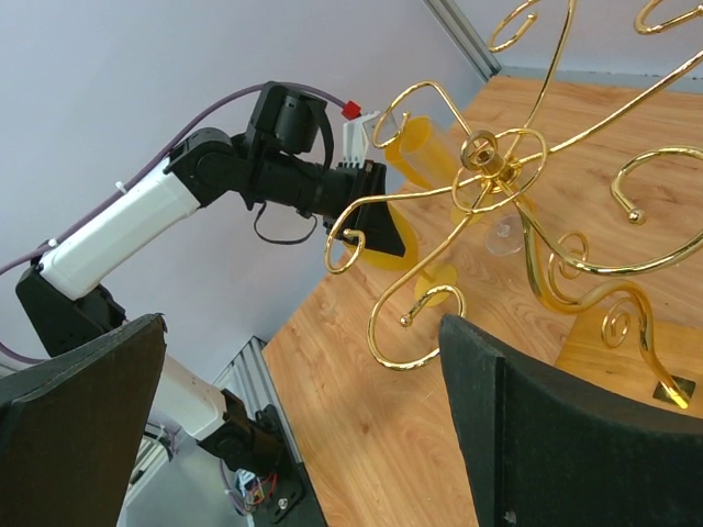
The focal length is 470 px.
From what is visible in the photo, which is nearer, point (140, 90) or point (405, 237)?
point (405, 237)

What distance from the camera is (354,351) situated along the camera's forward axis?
0.759 m

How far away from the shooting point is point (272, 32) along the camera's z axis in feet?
2.544

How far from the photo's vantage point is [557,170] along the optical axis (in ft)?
2.195

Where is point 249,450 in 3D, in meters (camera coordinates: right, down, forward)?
(-0.148, 0.273, 0.679)

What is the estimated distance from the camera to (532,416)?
87 mm

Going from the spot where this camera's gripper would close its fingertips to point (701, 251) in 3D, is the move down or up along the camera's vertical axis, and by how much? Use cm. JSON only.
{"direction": "up", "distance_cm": 3.0}

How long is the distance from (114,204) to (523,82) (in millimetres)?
690

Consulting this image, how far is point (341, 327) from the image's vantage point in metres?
0.815

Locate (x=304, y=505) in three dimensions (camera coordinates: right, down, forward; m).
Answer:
(-0.065, 0.337, 0.654)

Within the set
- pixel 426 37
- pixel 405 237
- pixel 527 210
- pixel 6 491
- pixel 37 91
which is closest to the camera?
pixel 6 491

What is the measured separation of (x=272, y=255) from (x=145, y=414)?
82.1 centimetres

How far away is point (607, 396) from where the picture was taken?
0.085 m

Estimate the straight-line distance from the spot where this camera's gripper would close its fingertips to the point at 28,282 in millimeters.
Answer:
448

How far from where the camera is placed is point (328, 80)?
0.844 metres

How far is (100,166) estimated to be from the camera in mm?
754

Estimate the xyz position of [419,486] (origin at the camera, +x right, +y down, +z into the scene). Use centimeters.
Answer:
(7.8, 25.9, 55.3)

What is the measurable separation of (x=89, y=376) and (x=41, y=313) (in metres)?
0.470

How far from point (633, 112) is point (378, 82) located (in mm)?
425

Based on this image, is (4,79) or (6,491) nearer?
(6,491)

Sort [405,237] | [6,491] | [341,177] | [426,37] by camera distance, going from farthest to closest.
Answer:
[426,37] → [405,237] → [341,177] → [6,491]

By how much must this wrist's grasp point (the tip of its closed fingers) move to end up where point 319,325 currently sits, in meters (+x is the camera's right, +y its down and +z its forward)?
(-0.044, 0.095, 0.714)

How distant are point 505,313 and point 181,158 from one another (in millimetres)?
423

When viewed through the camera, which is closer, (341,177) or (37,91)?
(341,177)

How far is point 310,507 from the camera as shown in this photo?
2.121 ft

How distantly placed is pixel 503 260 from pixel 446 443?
0.823ft

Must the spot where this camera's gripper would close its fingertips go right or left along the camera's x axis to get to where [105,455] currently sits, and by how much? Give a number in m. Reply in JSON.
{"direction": "left", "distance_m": 0.040}
